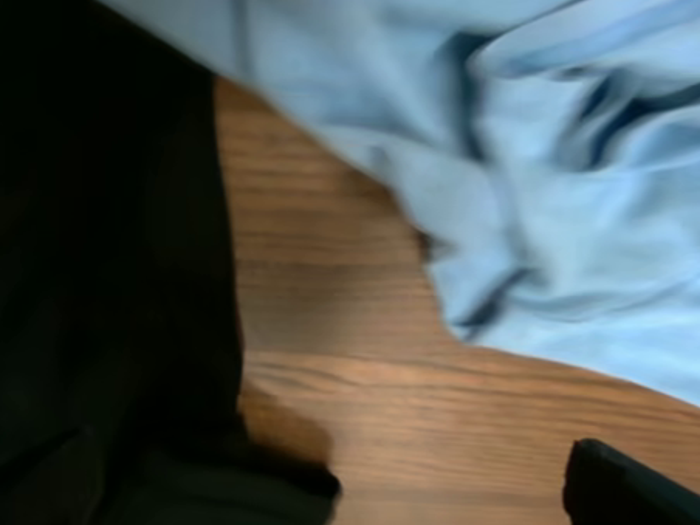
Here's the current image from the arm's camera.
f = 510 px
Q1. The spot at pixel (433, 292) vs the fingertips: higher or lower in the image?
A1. Higher

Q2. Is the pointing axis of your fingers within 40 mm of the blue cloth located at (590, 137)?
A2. No

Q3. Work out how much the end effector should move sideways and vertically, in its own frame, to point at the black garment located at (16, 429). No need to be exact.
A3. Left: 13 cm and down: 8 cm

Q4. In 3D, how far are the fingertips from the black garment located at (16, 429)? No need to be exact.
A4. 18 cm

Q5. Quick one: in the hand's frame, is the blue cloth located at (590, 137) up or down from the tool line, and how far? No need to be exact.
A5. Up: 4 cm

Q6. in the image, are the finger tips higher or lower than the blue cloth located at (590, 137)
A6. Lower

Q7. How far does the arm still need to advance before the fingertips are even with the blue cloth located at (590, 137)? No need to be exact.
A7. 12 cm

